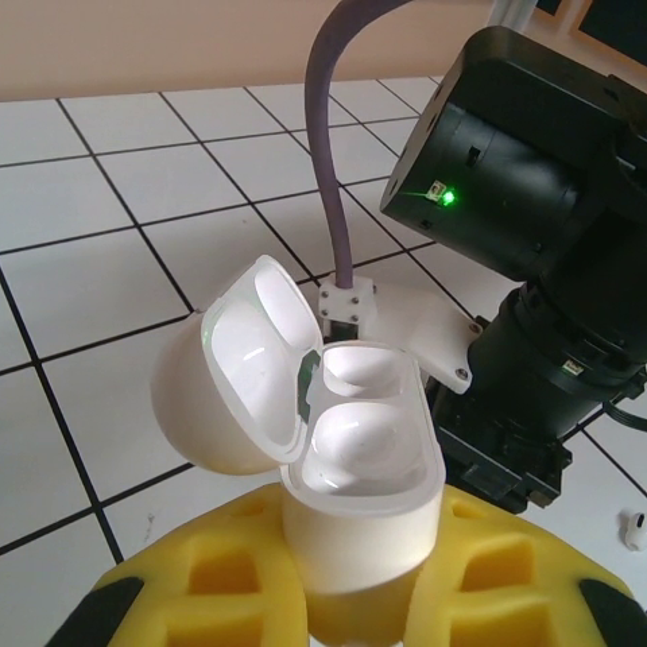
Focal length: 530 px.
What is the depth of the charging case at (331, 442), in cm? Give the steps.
Actual span ≈ 4.2 cm
Edges: (207, 310), (431, 548)
Apparent span = √((431 - 207)² + (548 - 310)²) = 327 px
Depth = focal length · actual span / apparent span = 530 · 4.2 / 327 = 6.8 cm
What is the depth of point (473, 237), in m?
0.179
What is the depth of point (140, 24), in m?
0.507
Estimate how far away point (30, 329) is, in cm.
32.5
